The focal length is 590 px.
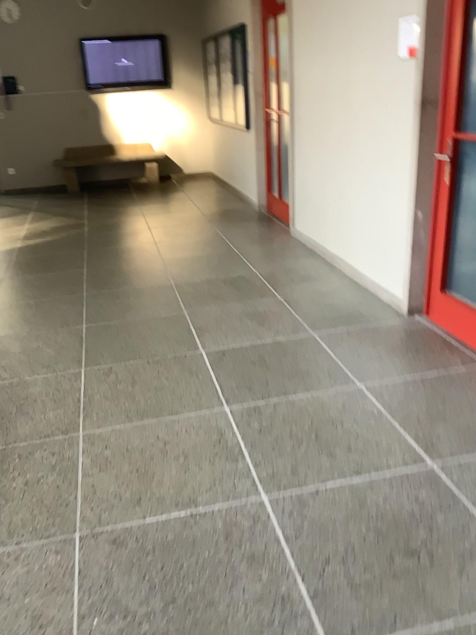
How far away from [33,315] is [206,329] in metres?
1.32

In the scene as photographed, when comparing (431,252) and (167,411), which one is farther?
(431,252)

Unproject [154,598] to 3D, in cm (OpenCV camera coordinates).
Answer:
(-26, 87, 181)

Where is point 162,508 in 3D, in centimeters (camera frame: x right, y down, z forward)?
(-28, 72, 220)

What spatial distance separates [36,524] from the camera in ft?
7.03

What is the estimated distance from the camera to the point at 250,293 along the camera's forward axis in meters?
4.33

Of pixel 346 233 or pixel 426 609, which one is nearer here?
pixel 426 609

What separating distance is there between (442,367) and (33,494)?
2.09m

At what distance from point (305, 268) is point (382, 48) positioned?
68.9 inches

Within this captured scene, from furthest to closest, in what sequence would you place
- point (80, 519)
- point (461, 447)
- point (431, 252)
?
point (431, 252)
point (461, 447)
point (80, 519)

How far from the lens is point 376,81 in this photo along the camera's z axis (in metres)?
3.76

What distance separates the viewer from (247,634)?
65.9 inches

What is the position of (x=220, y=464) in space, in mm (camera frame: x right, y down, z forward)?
(-75, 609, 2435)

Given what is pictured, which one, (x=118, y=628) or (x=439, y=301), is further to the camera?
(x=439, y=301)

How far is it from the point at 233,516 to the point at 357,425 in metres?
0.79

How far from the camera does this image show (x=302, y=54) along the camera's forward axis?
198 inches

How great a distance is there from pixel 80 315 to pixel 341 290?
73.9 inches

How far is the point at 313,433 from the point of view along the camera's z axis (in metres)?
2.61

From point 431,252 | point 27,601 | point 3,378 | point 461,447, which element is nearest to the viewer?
point 27,601

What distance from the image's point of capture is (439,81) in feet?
10.5

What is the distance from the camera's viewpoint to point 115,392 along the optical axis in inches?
120

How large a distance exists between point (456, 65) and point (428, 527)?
8.07 ft

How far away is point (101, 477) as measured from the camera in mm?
2379
